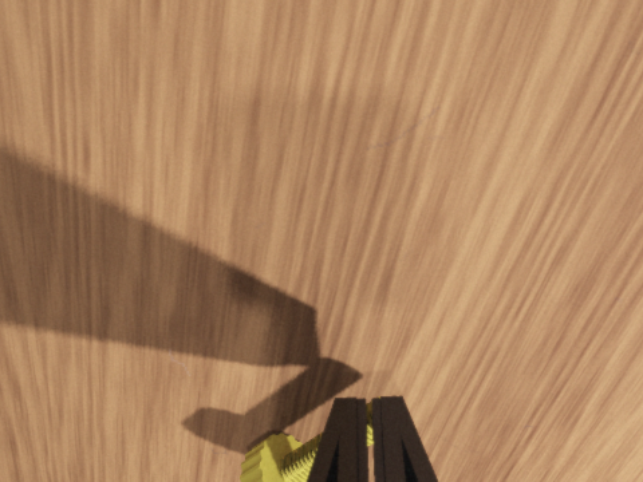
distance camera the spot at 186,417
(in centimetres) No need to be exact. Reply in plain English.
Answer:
Looking through the camera, the spot at 186,417 is about 13 cm away.
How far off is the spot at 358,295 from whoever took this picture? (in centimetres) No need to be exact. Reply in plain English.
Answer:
The z-distance from the camera to the spot at 358,295 is 11 cm.
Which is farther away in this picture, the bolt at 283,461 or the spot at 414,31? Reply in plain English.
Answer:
Depth comparison of the bolt at 283,461 and the spot at 414,31: the farther is the bolt at 283,461.
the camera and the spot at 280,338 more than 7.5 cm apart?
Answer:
Yes
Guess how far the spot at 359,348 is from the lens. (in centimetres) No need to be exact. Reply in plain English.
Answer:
From the lens, the spot at 359,348 is about 12 cm away.
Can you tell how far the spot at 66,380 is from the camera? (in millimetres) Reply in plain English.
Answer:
The camera sees the spot at 66,380 at a depth of 127 mm.
